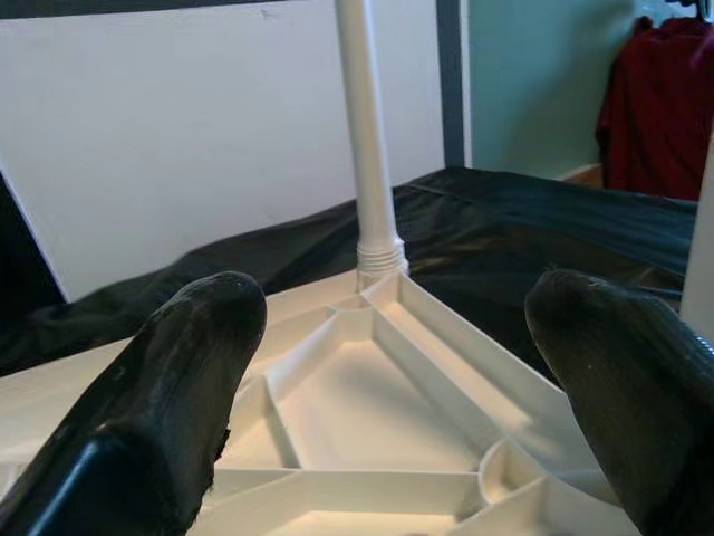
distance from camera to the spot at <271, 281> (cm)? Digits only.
52.3
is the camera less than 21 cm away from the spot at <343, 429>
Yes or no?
no
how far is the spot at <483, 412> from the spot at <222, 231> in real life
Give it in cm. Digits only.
60.2
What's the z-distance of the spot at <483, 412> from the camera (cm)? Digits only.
27.2
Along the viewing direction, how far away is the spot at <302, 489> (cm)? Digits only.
24.6
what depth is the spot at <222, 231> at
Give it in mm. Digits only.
767
